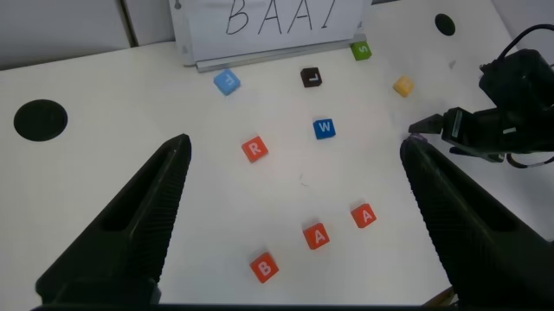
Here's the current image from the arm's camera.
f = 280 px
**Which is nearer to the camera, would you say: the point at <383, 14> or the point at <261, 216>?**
The point at <261, 216>

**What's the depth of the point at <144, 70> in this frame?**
42.1 cm

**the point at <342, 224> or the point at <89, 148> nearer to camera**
The point at <89, 148>

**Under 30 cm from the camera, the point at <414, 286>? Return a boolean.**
False

